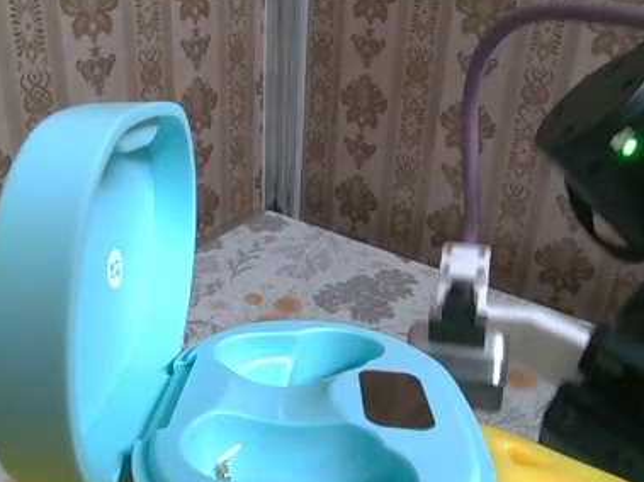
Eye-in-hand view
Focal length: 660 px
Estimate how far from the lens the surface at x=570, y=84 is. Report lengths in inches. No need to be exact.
27

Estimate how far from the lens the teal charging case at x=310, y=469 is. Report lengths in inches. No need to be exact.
3

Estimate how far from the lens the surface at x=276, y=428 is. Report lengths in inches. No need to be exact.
3

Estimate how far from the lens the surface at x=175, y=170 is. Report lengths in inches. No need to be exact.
4

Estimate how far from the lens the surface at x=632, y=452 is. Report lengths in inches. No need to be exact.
9

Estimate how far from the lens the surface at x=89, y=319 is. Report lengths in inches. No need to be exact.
3

